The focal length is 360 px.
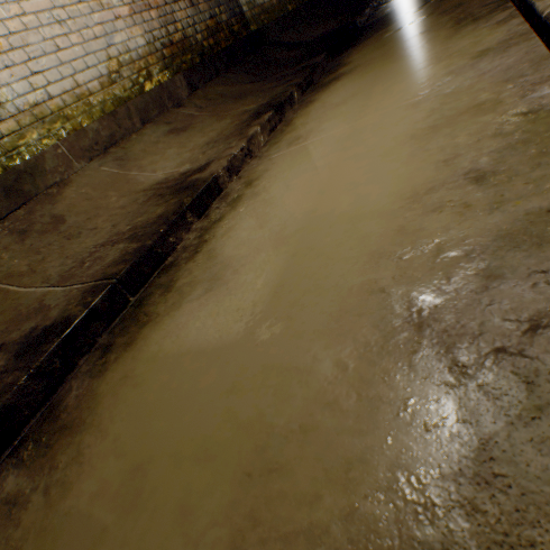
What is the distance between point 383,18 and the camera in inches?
203

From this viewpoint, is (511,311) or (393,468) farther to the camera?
(511,311)

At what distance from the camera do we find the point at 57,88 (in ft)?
9.85

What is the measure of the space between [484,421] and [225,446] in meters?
0.48

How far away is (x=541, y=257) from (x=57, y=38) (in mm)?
3841

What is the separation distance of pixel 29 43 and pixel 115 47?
0.86m

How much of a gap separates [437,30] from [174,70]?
2810mm

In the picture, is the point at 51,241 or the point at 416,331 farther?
the point at 51,241

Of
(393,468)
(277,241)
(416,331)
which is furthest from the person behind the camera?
(277,241)

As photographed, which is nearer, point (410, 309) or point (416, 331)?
point (416, 331)

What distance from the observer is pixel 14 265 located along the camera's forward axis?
2035 millimetres

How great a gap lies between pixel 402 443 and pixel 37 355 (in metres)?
1.26

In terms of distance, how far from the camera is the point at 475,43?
2060 mm

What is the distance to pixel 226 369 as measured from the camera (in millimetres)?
917

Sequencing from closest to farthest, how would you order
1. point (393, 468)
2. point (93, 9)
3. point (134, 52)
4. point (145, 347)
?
1. point (393, 468)
2. point (145, 347)
3. point (93, 9)
4. point (134, 52)

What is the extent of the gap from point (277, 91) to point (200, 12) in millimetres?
2286

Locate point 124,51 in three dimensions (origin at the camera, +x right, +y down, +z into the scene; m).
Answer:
(-1.48, -2.21, 3.63)

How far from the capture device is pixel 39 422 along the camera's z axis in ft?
3.84

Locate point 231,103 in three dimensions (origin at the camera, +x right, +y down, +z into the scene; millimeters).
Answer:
(-444, -1780, 3793)

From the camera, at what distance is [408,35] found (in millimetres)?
3247

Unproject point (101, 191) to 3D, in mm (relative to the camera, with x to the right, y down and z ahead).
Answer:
(-1236, -595, 2608)

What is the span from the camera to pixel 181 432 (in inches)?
32.4

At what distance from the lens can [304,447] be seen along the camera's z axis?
0.64 metres
